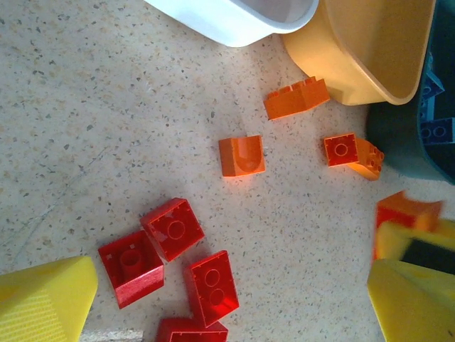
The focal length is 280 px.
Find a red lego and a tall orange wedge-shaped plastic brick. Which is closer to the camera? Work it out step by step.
Red lego: at (133, 263), depth ≈ 17.8 cm
Tall orange wedge-shaped plastic brick: at (240, 153), depth ≈ 23.0 cm
Depths: 17.8 < 23.0
Closer: red lego
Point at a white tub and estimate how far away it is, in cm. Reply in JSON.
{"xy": [234, 23], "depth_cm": 18.7}
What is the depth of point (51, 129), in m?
0.169
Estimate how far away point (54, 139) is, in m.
0.170
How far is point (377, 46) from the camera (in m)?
0.347
